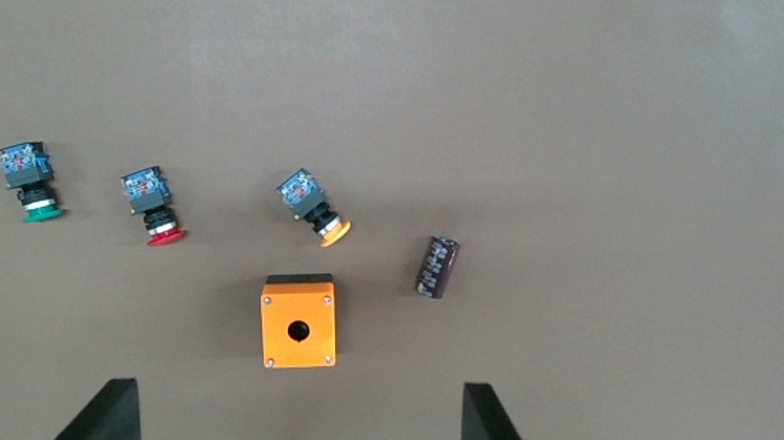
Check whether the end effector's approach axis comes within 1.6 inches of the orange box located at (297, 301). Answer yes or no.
no
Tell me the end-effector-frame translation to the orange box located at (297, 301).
left: 1.2 inches, down: 3.5 inches and forward: 14.7 inches
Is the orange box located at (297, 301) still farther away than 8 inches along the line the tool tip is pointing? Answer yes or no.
yes
